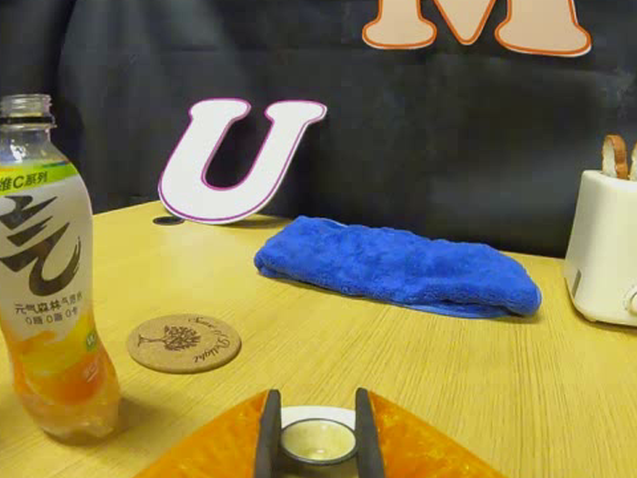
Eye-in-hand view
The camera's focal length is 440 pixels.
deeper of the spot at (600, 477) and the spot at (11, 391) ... spot at (11, 391)
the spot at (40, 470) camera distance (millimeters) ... 171
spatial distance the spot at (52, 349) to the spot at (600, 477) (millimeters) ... 315
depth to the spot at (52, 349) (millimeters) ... 171
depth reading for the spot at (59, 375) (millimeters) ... 176
